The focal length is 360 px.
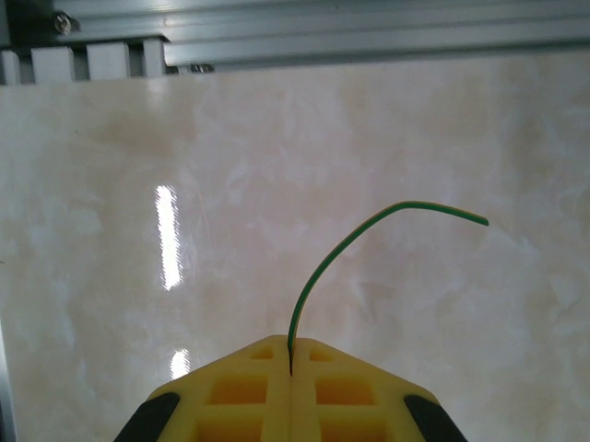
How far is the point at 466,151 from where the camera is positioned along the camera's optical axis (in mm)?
160

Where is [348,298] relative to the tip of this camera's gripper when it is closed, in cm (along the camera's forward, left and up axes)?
(7.8, -2.8, -0.1)

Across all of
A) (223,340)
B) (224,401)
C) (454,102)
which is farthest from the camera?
(223,340)

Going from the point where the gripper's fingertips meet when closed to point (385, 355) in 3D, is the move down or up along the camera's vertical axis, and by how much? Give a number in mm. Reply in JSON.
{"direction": "down", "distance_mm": 29}

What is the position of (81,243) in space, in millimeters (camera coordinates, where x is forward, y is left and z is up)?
(177, 102, -10)

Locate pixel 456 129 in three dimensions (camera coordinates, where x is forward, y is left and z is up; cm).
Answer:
(15.9, -7.4, 4.2)

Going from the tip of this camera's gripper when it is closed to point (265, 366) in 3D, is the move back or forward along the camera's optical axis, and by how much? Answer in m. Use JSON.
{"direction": "back", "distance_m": 0.019}

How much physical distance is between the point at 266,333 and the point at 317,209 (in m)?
0.065

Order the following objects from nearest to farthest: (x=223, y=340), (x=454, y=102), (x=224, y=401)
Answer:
1. (x=224, y=401)
2. (x=454, y=102)
3. (x=223, y=340)

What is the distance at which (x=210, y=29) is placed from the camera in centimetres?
17.4

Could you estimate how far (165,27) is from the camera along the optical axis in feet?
0.576

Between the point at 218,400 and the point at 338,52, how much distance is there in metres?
0.155

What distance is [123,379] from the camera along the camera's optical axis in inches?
7.27

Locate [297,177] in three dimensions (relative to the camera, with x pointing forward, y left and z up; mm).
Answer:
(166, -4, 21)

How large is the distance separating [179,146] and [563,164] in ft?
0.566

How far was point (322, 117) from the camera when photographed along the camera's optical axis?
0.532ft

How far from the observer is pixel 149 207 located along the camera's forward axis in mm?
172

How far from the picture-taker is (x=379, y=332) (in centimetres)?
17.3

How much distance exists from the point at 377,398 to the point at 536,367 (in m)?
0.152

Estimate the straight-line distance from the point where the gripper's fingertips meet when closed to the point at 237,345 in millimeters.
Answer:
92

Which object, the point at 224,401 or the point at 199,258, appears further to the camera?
the point at 199,258

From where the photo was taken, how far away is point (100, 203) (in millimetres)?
174

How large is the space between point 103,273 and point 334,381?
5.76 inches

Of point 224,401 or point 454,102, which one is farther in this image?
point 454,102

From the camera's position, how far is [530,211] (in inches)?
6.36

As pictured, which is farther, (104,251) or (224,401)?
(104,251)

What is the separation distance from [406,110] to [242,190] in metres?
0.081
